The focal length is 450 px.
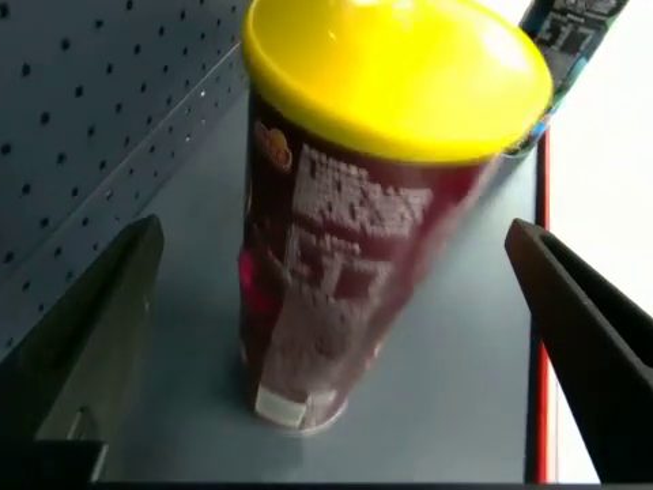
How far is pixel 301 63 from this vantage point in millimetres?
84

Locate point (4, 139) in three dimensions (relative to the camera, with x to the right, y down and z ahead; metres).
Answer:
(-0.151, -0.050, 0.201)

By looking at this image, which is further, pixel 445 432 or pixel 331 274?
pixel 445 432

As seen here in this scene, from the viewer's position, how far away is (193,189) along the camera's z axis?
350mm

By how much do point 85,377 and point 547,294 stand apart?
101 mm

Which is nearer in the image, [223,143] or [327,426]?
[327,426]

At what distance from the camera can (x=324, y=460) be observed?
23.4 centimetres

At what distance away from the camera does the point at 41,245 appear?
0.244m

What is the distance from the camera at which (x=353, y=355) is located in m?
0.162

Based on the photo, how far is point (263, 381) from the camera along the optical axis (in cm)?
19.5

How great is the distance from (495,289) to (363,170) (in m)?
0.262

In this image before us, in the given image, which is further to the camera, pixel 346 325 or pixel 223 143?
pixel 223 143

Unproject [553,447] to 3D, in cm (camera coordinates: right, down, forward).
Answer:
(13.0, 11.6, 25.9)

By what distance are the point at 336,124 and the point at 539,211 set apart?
1.144ft

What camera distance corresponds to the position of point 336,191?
0.097 meters

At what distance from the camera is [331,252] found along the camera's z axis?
11.4 centimetres

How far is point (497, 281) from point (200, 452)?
0.749 ft
